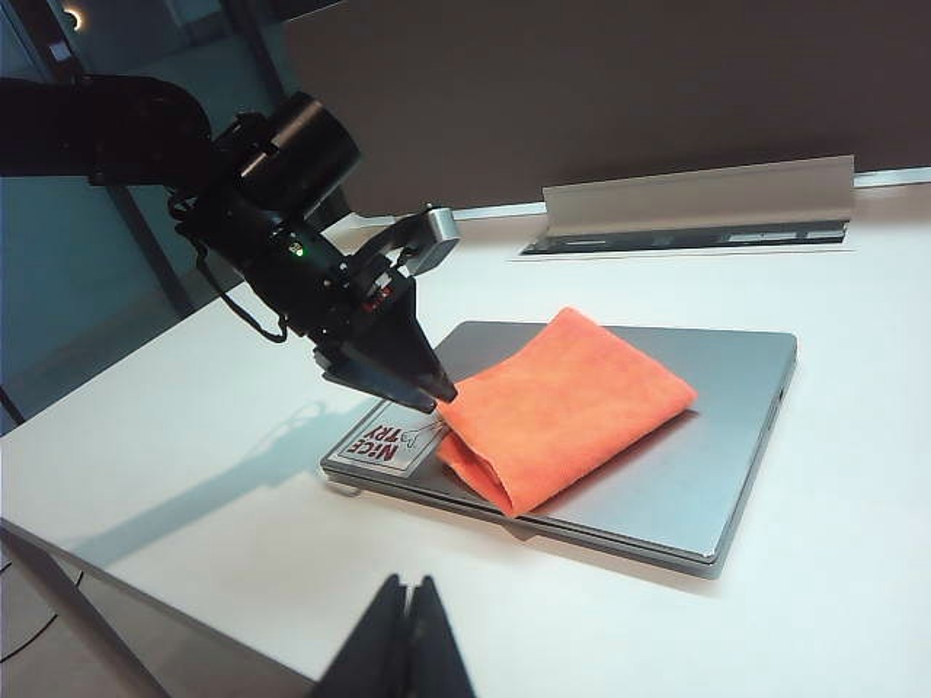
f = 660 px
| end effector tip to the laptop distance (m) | 0.335 |
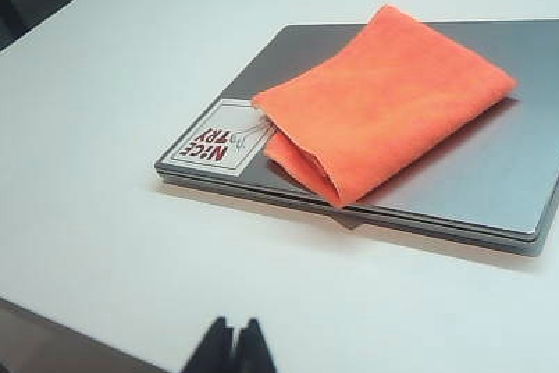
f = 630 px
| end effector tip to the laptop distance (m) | 0.326 |
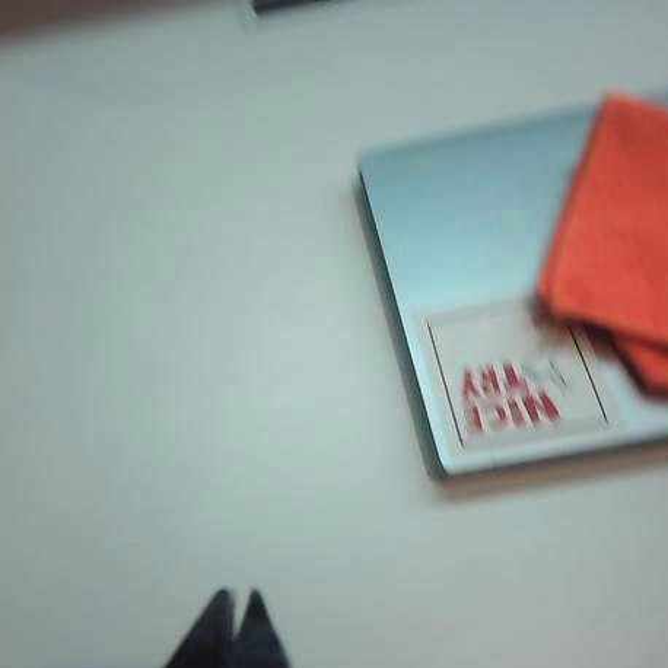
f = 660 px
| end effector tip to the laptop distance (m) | 0.295 |
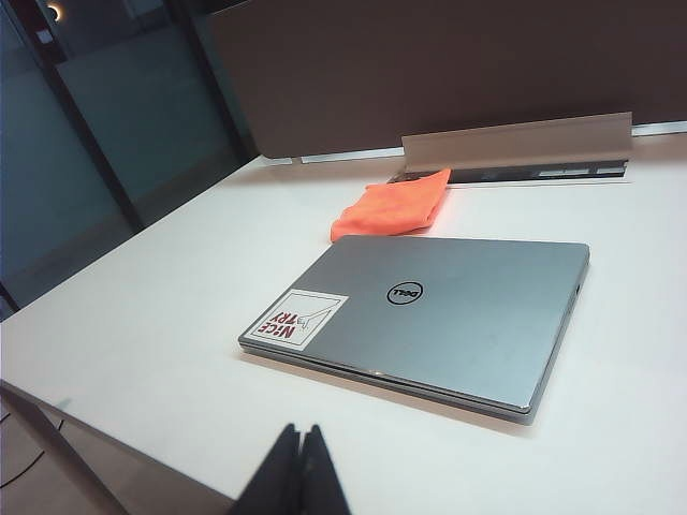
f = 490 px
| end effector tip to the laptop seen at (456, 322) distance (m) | 0.385 |
